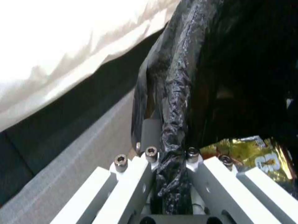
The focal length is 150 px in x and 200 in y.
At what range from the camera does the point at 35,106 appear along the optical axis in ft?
0.881

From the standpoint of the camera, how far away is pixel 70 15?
26.9 centimetres

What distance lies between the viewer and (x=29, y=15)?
0.228 meters

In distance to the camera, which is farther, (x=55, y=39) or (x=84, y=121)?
(x=84, y=121)

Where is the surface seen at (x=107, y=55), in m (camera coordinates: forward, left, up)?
(0.358, 0.099, 0.102)

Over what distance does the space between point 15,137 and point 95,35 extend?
8.45 inches

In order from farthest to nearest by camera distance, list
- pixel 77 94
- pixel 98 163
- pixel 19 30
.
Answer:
1. pixel 98 163
2. pixel 77 94
3. pixel 19 30

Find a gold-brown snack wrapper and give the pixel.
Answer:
(257, 154)

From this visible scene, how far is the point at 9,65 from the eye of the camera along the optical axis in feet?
0.702

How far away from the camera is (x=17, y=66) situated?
0.725 ft

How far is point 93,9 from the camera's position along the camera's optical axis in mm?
299

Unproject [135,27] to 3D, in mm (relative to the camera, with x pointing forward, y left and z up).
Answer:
(404, 38, 171)

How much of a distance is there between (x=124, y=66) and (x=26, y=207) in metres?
0.345

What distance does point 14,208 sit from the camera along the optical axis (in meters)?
0.299

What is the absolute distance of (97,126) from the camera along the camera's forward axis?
0.433 meters

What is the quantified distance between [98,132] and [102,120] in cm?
2.9

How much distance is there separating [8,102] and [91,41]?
0.157 m

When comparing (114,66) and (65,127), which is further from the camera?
(114,66)
